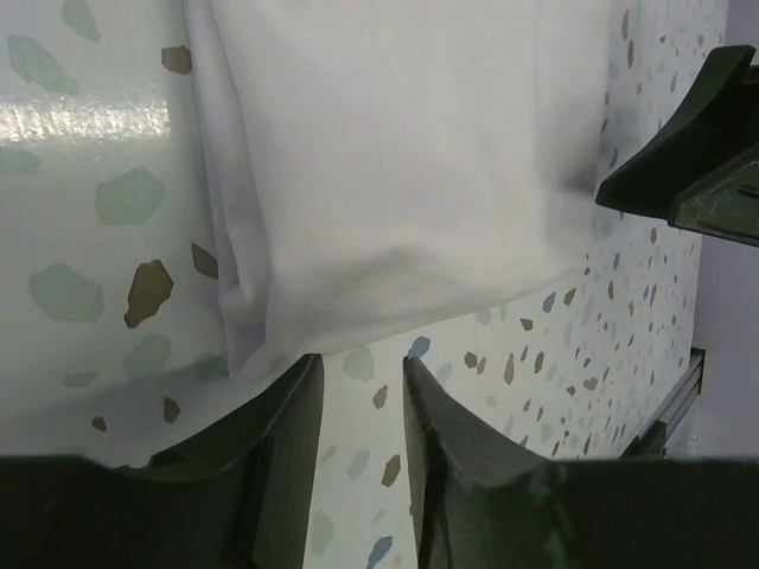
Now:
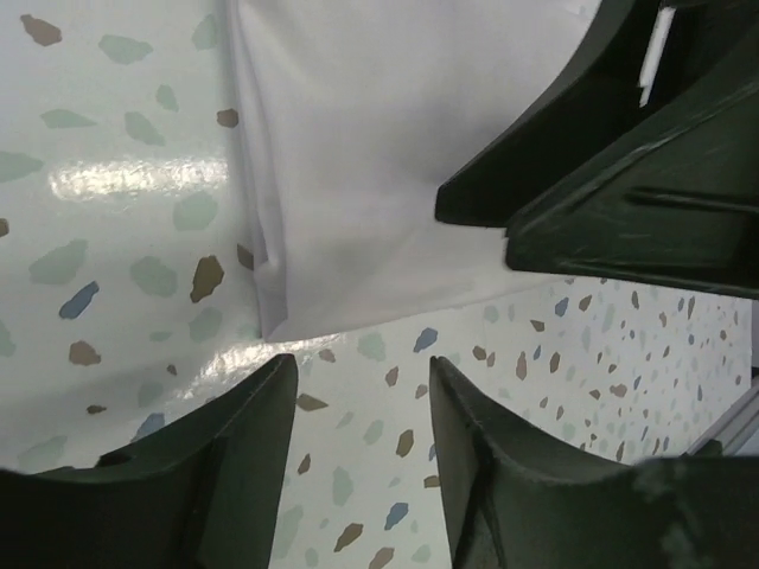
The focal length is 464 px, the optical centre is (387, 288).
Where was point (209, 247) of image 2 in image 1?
[151, 248]
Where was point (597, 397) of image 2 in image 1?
[572, 393]
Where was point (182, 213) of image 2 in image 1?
[109, 200]
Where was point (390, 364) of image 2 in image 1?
[379, 383]
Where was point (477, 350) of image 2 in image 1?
[468, 357]
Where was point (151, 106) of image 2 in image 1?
[52, 28]
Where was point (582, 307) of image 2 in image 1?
[567, 301]
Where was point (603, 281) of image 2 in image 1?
[586, 273]
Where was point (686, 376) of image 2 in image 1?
[643, 363]
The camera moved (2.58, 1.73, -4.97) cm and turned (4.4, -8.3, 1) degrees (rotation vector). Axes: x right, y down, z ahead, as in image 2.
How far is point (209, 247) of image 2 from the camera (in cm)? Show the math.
Same point in image 1: (151, 248)
Lens distortion: small
With the camera's turn undone = (151, 248) rotated by (-4.4, 8.3, -1) degrees = (231, 288)
Disparity in y = 288 - 247 = 41 px
Pixels from centre = 288 - 288 = 0 px
Depth = (focal length × move down - pixels from centre × move ahead) / disparity = (464 × 1.73 - 0 × (-4.97)) / 41 = (802.72 - 0) / 41 = 802.72 / 41 = 19.6 cm
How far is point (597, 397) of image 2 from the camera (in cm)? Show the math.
Same point in image 1: (572, 393)
Lens distortion: small
With the camera's turn undone = (572, 393) rotated by (-4.4, 8.3, -1) degrees = (663, 436)
Disparity in x = 663 - 597 = 66 px
Pixels from centre = 663 - 387 = 276 px
Depth = (focal length × move right - pixels from centre × move ahead) / disparity = (464 × 2.58 - 276 × (-4.97)) / 66 = (1197.12 - (-1371.72)) / 66 = 2568.84 / 66 = 38.9 cm
